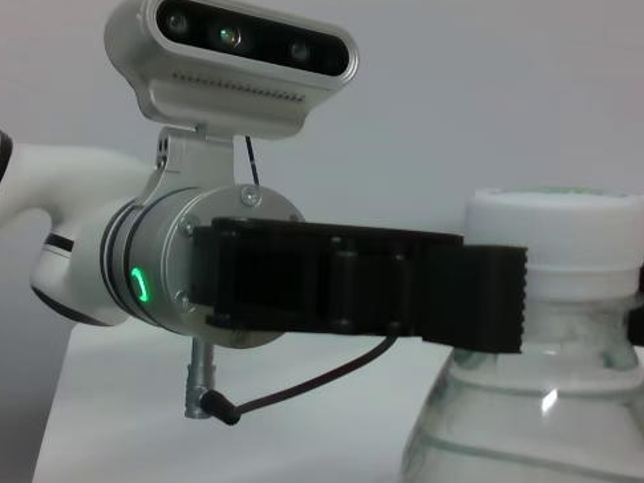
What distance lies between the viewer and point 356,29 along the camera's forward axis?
2.375 ft

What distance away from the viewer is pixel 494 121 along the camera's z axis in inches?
30.22

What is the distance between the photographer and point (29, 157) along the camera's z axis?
340mm

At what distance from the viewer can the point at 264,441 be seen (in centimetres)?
51.7

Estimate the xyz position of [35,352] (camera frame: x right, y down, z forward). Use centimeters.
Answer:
(-27.7, 10.7, 77.6)

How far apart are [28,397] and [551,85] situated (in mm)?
586

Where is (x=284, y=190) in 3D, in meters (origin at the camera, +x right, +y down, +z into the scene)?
(-0.036, -0.049, 0.770)

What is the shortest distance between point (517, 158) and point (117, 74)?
0.380 metres

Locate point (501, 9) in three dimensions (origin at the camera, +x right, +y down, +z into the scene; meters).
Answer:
(0.160, -0.207, 0.731)

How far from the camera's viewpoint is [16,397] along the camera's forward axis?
788mm

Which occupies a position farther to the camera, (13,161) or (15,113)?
(15,113)

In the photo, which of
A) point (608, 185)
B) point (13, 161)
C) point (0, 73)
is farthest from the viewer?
point (608, 185)

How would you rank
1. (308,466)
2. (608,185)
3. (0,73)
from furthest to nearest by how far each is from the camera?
1. (608,185)
2. (0,73)
3. (308,466)

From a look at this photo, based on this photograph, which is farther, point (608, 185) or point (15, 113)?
point (608, 185)

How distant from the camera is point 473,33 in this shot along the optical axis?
28.98 inches

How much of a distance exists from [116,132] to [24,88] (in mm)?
83

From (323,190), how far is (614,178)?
0.287 metres

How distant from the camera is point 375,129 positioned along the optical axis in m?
0.758

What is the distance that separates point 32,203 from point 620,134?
0.609 m

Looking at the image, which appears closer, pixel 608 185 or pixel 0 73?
pixel 0 73

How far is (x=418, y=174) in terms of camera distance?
778 mm

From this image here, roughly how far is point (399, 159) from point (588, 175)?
0.624 feet

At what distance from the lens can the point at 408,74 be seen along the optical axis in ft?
2.440
